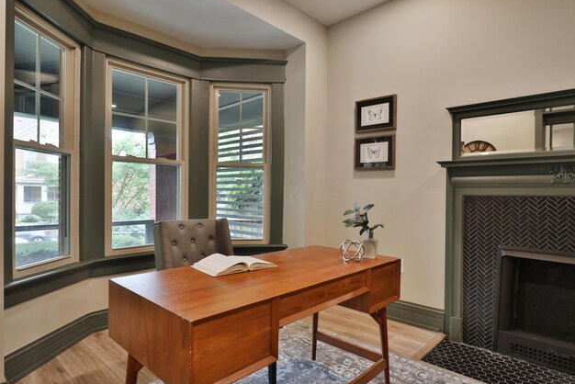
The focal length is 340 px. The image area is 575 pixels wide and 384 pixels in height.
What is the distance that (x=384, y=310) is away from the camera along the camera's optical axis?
6.42ft

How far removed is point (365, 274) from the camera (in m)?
1.75

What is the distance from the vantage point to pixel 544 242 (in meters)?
2.43

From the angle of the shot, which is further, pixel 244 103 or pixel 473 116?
pixel 244 103

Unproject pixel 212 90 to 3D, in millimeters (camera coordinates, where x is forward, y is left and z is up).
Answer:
(3562, 776, 1052)

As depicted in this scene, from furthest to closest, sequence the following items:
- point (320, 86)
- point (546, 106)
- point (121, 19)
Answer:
1. point (320, 86)
2. point (121, 19)
3. point (546, 106)

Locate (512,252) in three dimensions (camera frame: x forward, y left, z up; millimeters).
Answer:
(2536, -1657, -442)

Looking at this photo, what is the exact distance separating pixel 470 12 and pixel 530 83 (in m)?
0.76

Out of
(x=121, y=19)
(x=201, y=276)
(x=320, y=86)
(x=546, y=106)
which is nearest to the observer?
(x=201, y=276)

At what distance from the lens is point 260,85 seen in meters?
3.65

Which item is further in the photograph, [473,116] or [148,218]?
[148,218]

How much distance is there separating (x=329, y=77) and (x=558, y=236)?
2.48m

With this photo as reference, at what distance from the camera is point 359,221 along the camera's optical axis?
2.02 meters

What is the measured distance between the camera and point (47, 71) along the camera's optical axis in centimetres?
248

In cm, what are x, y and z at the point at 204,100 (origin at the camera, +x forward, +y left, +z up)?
(349, 84, 93)

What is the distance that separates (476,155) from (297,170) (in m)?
1.63

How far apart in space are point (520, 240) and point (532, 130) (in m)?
0.80

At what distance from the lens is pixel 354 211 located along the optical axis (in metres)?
2.08

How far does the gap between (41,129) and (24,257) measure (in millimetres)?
887

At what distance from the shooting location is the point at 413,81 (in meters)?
3.08

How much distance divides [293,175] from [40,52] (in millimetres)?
2296

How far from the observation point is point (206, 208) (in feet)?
11.6
